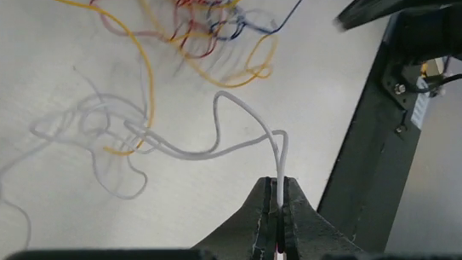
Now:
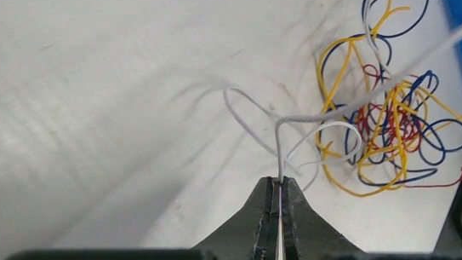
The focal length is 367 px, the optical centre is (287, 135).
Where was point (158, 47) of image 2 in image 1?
[29, 52]
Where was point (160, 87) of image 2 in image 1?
[41, 77]
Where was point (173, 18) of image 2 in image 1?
[31, 28]
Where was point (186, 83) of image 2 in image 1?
[60, 67]
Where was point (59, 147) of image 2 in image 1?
out of view
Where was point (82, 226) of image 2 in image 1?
[26, 170]
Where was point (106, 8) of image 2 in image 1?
out of view
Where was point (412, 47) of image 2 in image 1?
out of view
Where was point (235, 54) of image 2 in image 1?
[90, 32]
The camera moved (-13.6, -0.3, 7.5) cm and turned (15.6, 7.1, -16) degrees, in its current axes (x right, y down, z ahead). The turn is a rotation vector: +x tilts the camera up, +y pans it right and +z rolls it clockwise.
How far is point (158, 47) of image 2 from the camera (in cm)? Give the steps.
In image 1: (29, 52)
Lens distortion: too large to triangulate
Depth ≈ 16.2 cm
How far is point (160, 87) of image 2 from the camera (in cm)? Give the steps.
In image 1: (41, 77)
Lens distortion: small
With the camera's turn undone = (41, 77) rotated by (-15.6, -7.1, 16) degrees = (-7, 99)
Disparity in x = -7 - 160 = -167 px
Pixels from centre = -7 - 287 = -294 px
Depth = (focal length * move right - pixels from centre * move ahead) / disparity = (367 * (-13.6) - (-294) * 7.5) / (-167) = (-4991.2 - (-2205)) / (-167) = -2786.2 / (-167) = 16.7 cm
